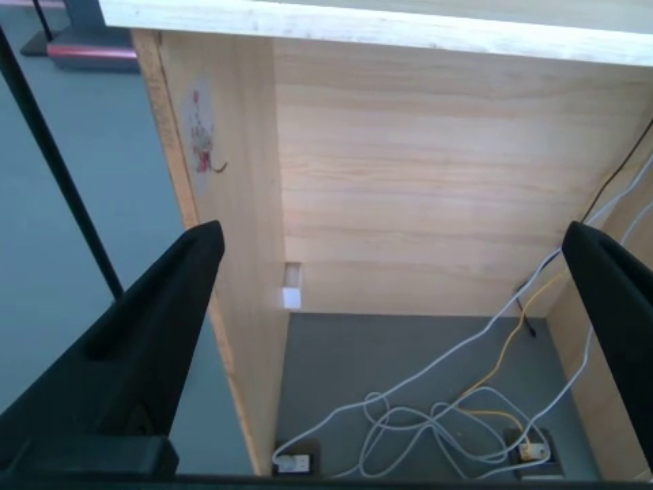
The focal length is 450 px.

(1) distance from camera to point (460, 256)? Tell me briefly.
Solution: Looking through the camera, point (460, 256) is about 105.9 centimetres away.
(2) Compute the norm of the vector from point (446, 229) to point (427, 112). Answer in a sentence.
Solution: In the real scene, point (446, 229) and point (427, 112) are separated by 29.1 centimetres, point to point.
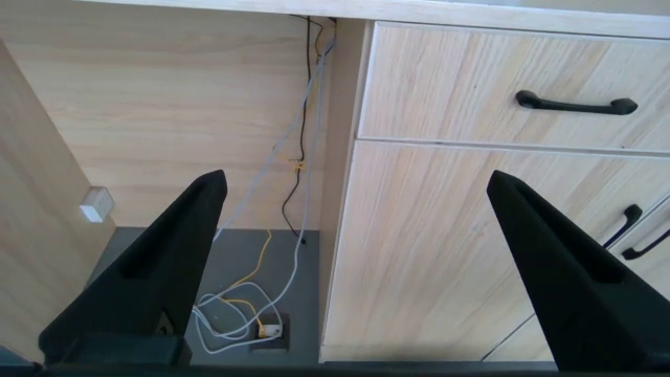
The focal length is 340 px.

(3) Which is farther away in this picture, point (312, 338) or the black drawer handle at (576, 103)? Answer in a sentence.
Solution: Comparing how far point (312, 338) and the black drawer handle at (576, 103) are from the camera, the farther is point (312, 338).
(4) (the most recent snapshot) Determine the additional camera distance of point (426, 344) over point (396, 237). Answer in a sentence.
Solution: The depth gap between point (396, 237) and the farther point (426, 344) is 31.8 centimetres.
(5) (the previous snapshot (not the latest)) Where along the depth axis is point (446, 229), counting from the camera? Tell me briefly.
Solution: Point (446, 229) lies at roughly 99.9 centimetres from the camera.
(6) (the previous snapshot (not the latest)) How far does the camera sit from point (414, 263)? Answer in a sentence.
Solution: Seen from the camera, point (414, 263) lies at a depth of 107.3 centimetres.
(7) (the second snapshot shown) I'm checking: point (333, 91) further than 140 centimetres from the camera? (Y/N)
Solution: N
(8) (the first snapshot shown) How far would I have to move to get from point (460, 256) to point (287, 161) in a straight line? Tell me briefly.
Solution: As the crow flies, point (460, 256) to point (287, 161) is 46.6 centimetres.
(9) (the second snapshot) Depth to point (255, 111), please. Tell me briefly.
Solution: Point (255, 111) is at a depth of 89.8 centimetres.
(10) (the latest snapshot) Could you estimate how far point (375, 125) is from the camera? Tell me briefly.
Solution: Measured from the camera, point (375, 125) is 37.1 centimetres away.
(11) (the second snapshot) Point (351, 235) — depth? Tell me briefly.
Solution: Point (351, 235) has a depth from the camera of 51.7 centimetres.
